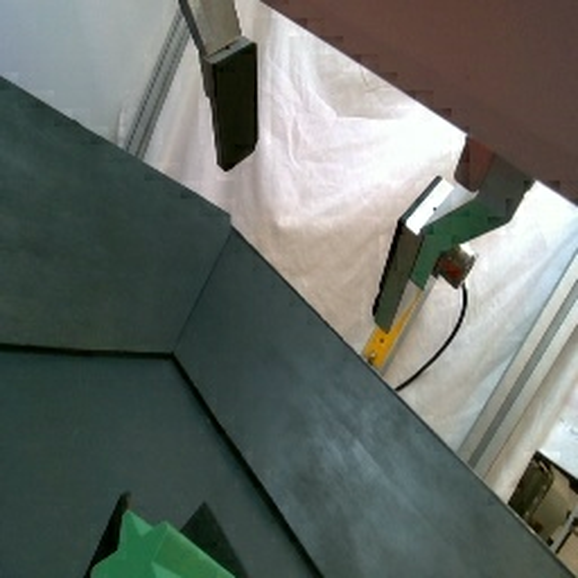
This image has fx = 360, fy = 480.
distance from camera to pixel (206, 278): 59 centimeters.
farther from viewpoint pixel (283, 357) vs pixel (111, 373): Pixel (283, 357).
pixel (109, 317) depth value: 43 centimeters.
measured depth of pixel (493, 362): 52 centimeters.
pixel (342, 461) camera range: 44 centimeters.
